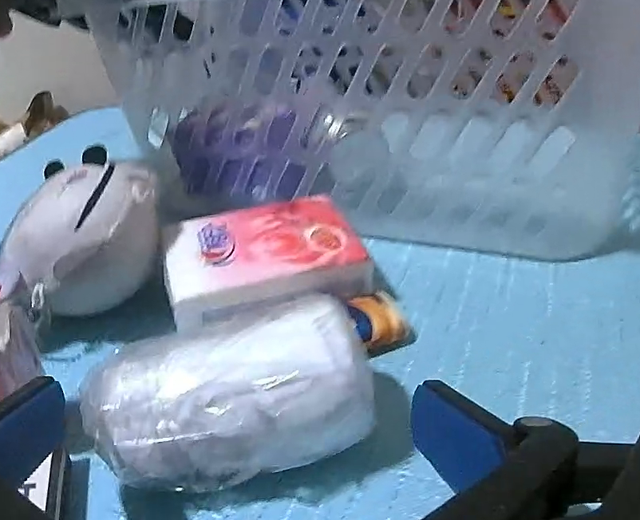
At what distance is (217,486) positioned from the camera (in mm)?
144

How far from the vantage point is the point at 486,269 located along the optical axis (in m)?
0.237

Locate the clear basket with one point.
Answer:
(407, 71)

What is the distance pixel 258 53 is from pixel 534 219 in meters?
0.128

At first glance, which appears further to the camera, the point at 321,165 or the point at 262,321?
the point at 321,165

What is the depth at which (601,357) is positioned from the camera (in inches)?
7.42

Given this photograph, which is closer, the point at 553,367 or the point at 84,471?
the point at 84,471

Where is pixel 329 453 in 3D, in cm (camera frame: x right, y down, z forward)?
(0.3, 5.1, 15.2)

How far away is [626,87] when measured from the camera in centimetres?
18.6

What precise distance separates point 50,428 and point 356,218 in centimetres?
17.1

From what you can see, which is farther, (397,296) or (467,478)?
(397,296)

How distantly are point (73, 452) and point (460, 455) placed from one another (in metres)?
0.124

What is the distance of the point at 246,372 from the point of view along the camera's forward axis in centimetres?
14.4

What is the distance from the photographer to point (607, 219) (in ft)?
0.738

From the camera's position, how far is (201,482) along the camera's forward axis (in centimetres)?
14.2

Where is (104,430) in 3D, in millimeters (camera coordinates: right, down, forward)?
(-53, 43, 138)

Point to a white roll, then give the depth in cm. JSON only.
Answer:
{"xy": [231, 398], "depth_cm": 14.1}

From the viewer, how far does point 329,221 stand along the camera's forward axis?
226mm

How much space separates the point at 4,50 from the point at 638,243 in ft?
3.574
